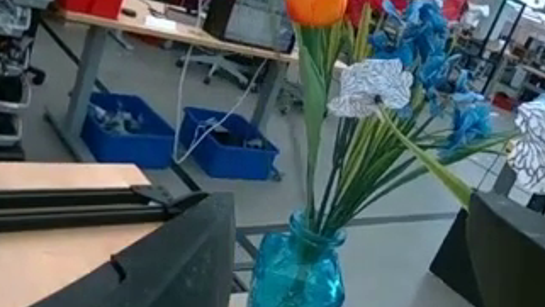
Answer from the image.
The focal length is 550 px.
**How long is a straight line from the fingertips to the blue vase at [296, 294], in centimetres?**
about 32.9 cm

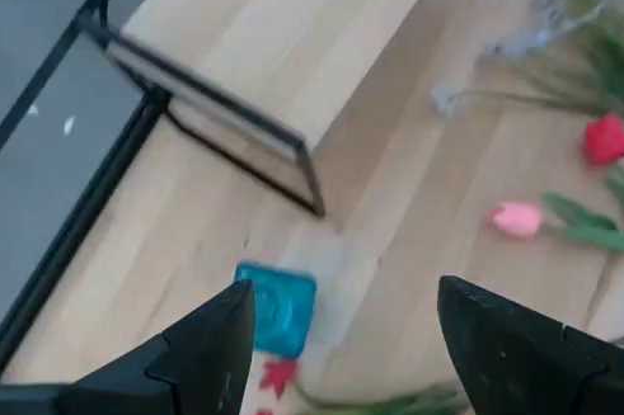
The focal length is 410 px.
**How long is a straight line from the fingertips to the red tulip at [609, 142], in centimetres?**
about 40.0 cm

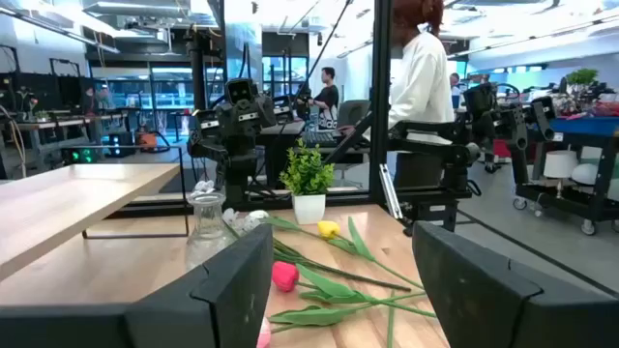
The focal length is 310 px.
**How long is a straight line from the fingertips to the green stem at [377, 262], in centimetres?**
about 41.7 cm

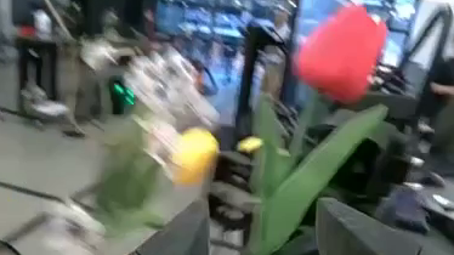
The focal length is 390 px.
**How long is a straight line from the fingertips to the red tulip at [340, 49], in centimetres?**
about 11.4 cm

